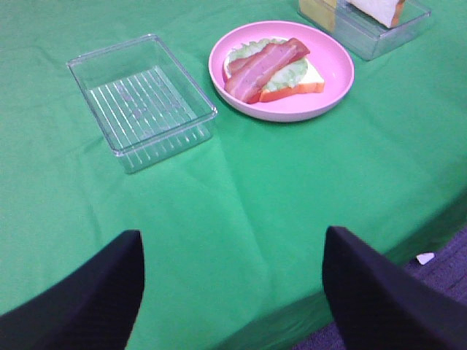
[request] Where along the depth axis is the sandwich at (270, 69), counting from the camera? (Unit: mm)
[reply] 515 mm
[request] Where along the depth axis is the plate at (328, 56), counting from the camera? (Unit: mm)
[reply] 562 mm
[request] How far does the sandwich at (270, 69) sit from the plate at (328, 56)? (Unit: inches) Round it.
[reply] 4 in
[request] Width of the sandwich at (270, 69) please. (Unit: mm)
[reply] 130 mm
